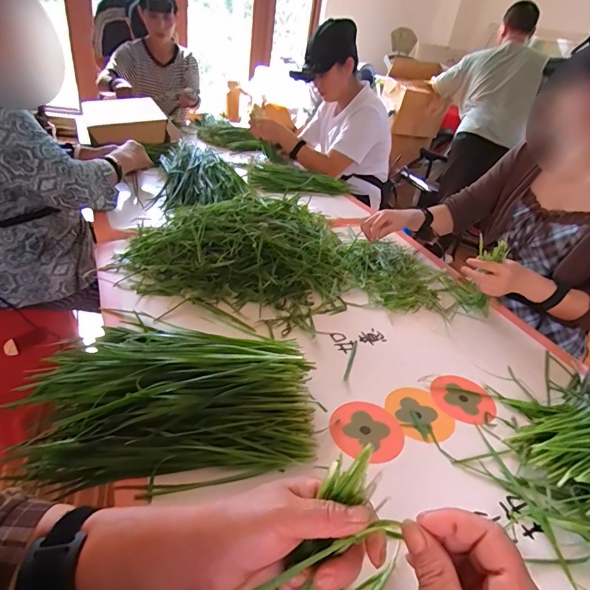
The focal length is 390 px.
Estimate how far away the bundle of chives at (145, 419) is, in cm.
50.8
